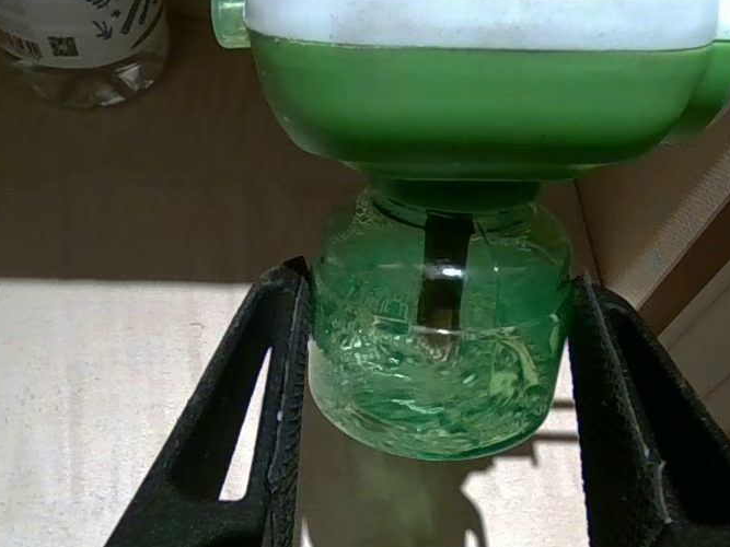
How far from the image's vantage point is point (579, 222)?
29.8 centimetres

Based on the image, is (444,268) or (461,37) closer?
(461,37)

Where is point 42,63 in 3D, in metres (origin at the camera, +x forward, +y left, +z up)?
(0.279, 0.125, 0.080)

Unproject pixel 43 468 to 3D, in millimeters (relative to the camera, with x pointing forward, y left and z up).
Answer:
(215, 99, -60)

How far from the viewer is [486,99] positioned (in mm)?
90

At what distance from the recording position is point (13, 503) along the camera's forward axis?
0.21 meters

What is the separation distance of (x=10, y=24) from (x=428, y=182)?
0.23 m

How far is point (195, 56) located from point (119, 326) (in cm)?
14.2

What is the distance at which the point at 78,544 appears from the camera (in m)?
0.20

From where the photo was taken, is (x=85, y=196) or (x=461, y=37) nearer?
(x=461, y=37)

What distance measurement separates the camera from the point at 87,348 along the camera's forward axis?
240 millimetres

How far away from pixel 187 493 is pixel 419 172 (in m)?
0.05

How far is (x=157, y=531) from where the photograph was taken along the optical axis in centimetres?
7.8

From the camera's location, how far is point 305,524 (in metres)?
0.21

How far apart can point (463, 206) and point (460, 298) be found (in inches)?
0.56

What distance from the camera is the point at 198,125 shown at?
303 millimetres

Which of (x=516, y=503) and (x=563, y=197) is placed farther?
(x=563, y=197)
